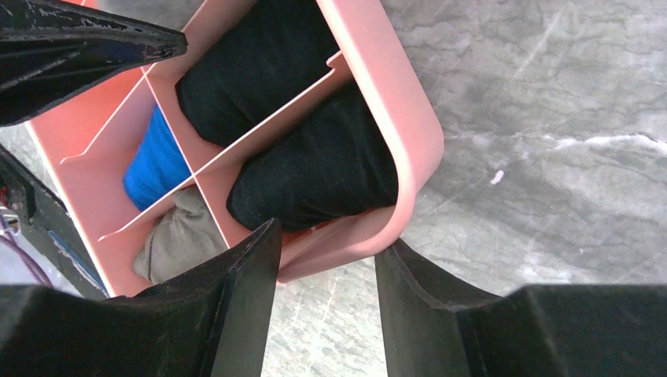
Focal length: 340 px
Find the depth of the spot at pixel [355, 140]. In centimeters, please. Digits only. 13.6
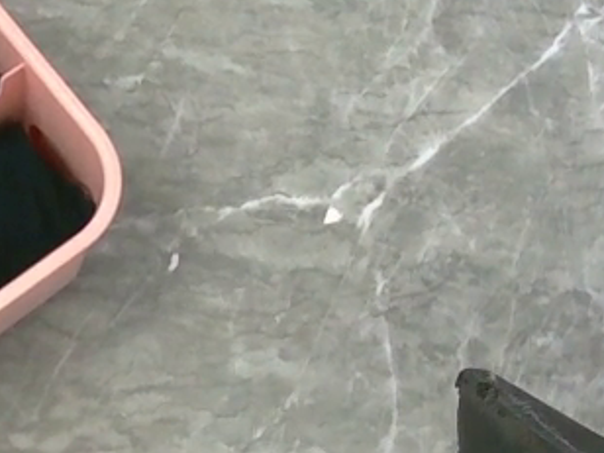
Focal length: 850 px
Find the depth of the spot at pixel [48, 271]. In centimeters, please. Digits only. 26.2
